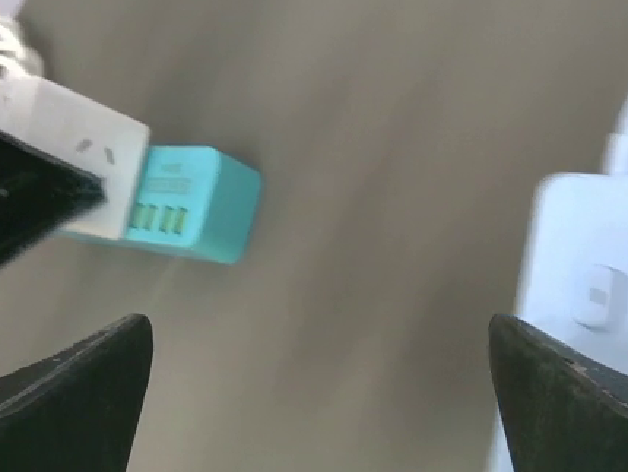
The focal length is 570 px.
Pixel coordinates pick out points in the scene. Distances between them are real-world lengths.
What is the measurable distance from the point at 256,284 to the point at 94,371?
0.156 metres

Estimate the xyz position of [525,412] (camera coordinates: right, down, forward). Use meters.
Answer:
(0.045, 0.038, 0.119)

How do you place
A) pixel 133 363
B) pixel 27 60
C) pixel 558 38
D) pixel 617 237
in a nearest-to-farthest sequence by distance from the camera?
pixel 133 363 < pixel 617 237 < pixel 558 38 < pixel 27 60

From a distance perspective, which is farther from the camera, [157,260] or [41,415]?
[157,260]

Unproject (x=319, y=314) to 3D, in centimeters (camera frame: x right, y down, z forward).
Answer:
(0.2, 3.4, 24.3)

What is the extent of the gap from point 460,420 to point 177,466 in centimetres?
13.7

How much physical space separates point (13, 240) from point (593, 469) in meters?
0.212

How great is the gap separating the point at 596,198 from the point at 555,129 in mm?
51

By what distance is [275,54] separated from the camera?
30.7 centimetres

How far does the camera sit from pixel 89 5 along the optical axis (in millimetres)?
437

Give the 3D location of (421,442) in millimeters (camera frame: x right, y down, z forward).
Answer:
(39, 74, 203)

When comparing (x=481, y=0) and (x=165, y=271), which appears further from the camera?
(x=165, y=271)

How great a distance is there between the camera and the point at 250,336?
0.850 feet

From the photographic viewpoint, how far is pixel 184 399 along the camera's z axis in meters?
0.270

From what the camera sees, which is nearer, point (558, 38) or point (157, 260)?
point (558, 38)

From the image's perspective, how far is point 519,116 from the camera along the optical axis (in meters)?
0.219

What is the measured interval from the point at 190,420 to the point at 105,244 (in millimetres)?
127

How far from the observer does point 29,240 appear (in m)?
0.227

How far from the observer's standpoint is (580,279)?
163 mm

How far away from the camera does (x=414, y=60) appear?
0.836 feet

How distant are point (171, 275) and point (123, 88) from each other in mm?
149

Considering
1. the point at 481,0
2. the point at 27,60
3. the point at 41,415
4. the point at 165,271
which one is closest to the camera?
the point at 41,415

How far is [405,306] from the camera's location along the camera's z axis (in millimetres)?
222
